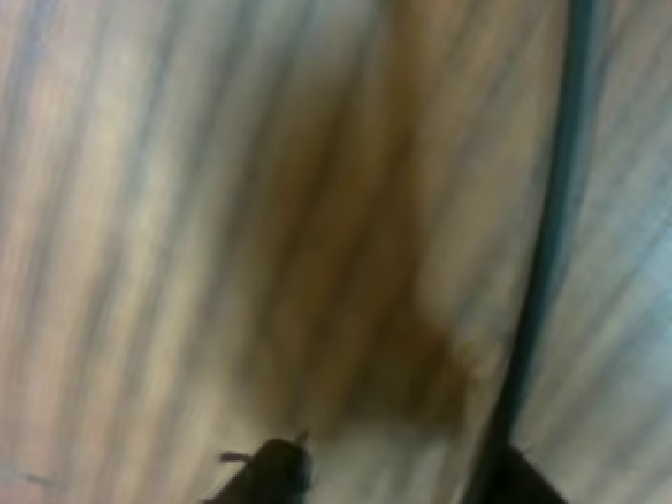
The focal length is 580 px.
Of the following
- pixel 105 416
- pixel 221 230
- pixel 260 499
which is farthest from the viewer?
pixel 105 416

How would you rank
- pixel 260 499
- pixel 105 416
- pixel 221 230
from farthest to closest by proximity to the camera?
1. pixel 105 416
2. pixel 221 230
3. pixel 260 499

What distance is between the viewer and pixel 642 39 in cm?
7.6

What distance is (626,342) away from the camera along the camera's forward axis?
92 mm

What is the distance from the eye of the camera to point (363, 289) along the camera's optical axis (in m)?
0.098

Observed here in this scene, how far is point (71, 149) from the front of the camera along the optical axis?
0.323ft

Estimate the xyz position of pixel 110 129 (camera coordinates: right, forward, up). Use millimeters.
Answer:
(-35, 96, 19)

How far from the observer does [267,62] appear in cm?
8.7

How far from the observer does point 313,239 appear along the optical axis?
0.316ft

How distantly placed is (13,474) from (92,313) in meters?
0.048

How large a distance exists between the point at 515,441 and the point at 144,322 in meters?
0.072

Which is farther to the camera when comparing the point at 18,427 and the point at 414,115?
the point at 18,427

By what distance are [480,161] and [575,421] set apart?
0.052m

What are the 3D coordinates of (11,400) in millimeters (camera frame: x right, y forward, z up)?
(-64, 122, -30)

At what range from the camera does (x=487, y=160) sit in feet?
0.282

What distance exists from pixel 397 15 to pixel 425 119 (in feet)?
0.050

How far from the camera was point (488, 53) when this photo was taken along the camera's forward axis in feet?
0.264

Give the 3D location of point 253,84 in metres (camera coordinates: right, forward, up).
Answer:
(-0.012, 0.089, 0.025)

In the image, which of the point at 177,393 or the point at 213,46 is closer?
the point at 213,46

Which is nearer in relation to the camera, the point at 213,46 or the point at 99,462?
the point at 213,46

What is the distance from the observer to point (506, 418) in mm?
102

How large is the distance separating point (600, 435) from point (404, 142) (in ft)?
0.212

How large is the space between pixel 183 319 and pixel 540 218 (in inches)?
2.55
